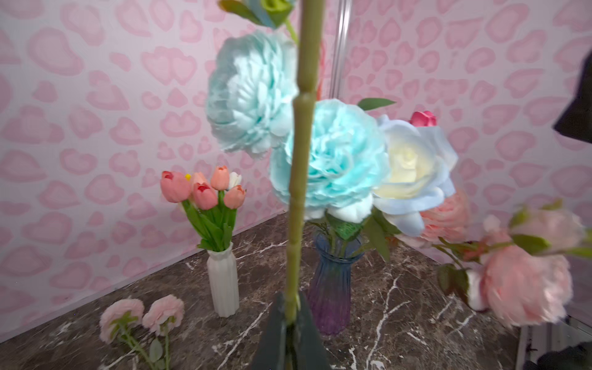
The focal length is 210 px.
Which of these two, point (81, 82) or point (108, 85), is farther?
point (108, 85)

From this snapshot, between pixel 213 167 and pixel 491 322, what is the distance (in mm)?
834

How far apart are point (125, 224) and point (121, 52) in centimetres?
38.4

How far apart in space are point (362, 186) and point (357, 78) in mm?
810

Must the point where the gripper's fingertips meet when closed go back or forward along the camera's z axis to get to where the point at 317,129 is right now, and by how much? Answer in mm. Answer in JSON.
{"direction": "forward", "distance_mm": 25}

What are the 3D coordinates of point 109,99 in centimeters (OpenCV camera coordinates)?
(-38.9, -17.2, 44.7)

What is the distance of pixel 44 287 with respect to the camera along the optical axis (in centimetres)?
47.7

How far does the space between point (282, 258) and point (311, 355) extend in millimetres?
614

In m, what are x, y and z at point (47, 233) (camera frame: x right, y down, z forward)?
(-0.528, 0.102, 0.452)

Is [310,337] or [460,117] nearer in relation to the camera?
[310,337]

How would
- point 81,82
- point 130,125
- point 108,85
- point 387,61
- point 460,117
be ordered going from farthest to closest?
1. point 387,61
2. point 460,117
3. point 130,125
4. point 108,85
5. point 81,82

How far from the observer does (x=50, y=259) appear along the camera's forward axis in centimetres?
46.8

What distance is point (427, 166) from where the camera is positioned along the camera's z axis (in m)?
0.14

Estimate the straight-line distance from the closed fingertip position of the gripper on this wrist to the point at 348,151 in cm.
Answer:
7.8

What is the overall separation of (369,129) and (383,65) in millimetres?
745

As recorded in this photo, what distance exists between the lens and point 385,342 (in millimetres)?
457

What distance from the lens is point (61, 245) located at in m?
0.47

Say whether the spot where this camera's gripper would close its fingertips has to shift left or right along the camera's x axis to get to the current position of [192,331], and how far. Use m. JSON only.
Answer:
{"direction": "left", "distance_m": 0.214}

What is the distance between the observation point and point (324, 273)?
41.3 centimetres

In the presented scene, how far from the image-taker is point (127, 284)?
0.55 m

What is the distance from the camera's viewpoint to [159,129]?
1.724 feet

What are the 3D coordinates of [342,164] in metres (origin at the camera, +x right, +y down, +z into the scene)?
(0.030, -0.011, 0.116)

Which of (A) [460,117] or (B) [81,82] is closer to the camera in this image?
(B) [81,82]

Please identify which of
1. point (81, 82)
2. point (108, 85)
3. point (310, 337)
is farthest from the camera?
point (108, 85)

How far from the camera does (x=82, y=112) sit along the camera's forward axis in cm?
42.8

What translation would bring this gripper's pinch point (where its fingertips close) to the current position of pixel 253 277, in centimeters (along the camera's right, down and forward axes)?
(-10.1, 19.7, 49.3)
